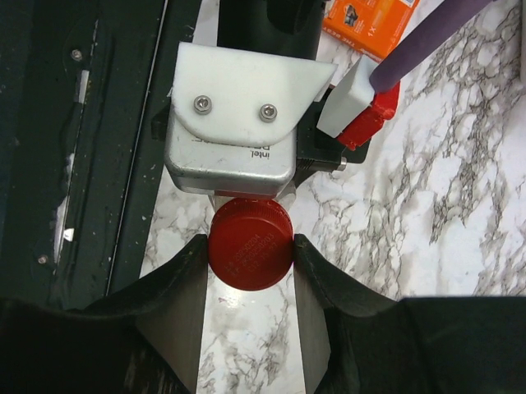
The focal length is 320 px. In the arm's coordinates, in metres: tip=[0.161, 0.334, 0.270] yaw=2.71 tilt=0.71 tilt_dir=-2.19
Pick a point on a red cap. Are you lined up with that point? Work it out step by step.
Red cap: at (251, 240)
Going straight down, the gripper lands at: (252, 241)
Gap right in the picture ≈ -0.002 m
Gap up in the picture ≈ 0.006 m
Picture right, in the arm's axes = (cos(yaw), sin(yaw)) = (cos(2.71), sin(2.71)) = (-0.908, 0.418)
Picture up, in the arm's axes = (-sin(yaw), cos(yaw)) = (-0.418, -0.908)
Move = gap right × picture right + gap up × picture up = -0.002 × (-0.908, 0.418) + 0.006 × (-0.418, -0.908) = (-0.001, -0.006) m
Target = tip + move = (0.161, 0.334) + (-0.001, -0.006) = (0.160, 0.328) m
Distance to move = √((-0.001)² + (-0.006)²) = 0.006 m
Lined up (within 0.02 m)? 0.006 < 0.02, so yes
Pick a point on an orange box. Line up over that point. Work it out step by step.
Orange box: at (370, 25)
Going straight down, the gripper lands at: (252, 241)
Gap right in the picture ≈ 0.165 m
Gap up in the picture ≈ 0.174 m
Picture right, in the arm's axes = (cos(yaw), sin(yaw)) = (cos(2.71), sin(2.71)) = (-0.908, 0.418)
Picture up, in the arm's axes = (-sin(yaw), cos(yaw)) = (-0.418, -0.908)
Move = gap right × picture right + gap up × picture up = 0.165 × (-0.908, 0.418) + 0.174 × (-0.418, -0.908) = (-0.223, -0.089) m
Target = tip + move = (0.161, 0.334) + (-0.223, -0.089) = (-0.062, 0.245) m
Distance to move = √((-0.223)² + (-0.089)²) = 0.240 m
Already lined up (within 0.02 m)? 0.240 ≥ 0.02, so no
